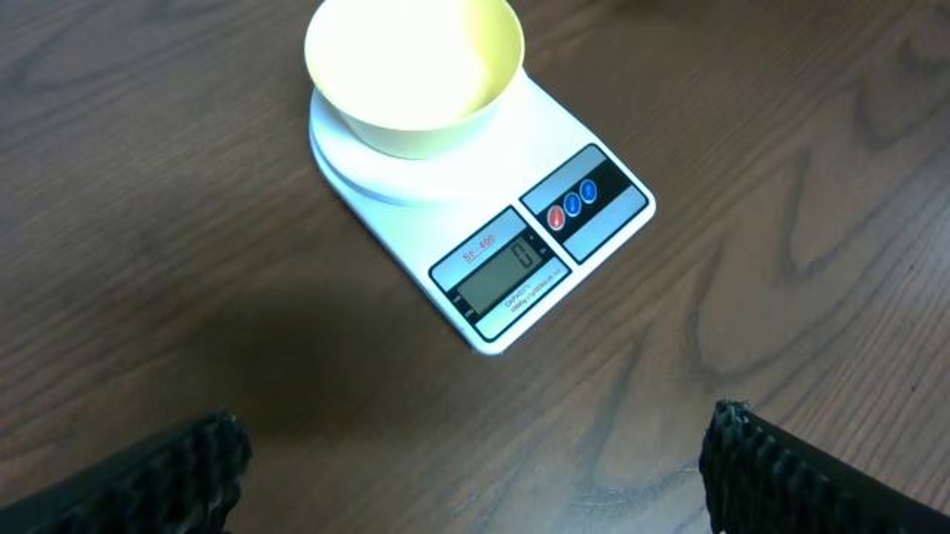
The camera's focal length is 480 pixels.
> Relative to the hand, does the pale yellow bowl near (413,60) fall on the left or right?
left
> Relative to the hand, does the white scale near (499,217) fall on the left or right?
right
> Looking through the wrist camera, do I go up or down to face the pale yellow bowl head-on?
up
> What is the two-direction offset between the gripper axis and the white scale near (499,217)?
right: 1.2 cm, then down: 2.9 cm
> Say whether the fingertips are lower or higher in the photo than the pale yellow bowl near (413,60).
lower
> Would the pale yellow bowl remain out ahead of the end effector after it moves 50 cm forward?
nope
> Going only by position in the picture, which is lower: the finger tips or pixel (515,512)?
pixel (515,512)
